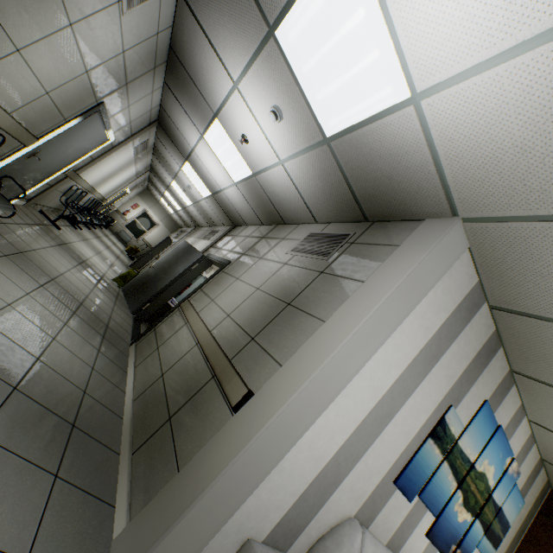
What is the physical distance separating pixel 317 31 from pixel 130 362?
433cm

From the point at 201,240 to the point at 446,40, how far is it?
8.15 m

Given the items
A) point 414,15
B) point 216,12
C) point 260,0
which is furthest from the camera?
point 216,12

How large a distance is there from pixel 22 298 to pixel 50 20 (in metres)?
2.56

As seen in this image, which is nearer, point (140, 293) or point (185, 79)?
point (185, 79)

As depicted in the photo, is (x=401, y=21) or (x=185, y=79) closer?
(x=401, y=21)

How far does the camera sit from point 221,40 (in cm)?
291

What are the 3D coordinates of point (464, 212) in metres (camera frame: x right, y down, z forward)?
(1.47, -0.50, 2.17)

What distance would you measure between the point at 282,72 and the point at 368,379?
2.80 metres

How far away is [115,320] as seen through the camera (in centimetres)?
489

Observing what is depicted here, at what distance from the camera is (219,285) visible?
14.6ft

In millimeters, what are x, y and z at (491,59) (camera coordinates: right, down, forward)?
(1138, -1151, 1465)

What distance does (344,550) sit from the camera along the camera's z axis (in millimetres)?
2025

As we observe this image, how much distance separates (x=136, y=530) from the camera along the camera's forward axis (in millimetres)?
1657

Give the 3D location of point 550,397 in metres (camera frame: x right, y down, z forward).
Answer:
(2.83, 1.24, 2.85)

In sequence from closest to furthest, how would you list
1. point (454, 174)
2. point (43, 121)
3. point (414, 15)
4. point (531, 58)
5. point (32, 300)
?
point (531, 58) → point (414, 15) → point (454, 174) → point (32, 300) → point (43, 121)

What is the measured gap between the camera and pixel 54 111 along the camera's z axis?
340 centimetres

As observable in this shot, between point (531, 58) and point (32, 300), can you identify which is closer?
point (531, 58)

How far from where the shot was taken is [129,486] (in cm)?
201

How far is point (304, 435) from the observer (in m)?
1.90

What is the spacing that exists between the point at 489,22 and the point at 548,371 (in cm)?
295

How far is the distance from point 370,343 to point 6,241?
183 inches

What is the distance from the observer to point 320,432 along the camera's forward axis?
1.97 metres
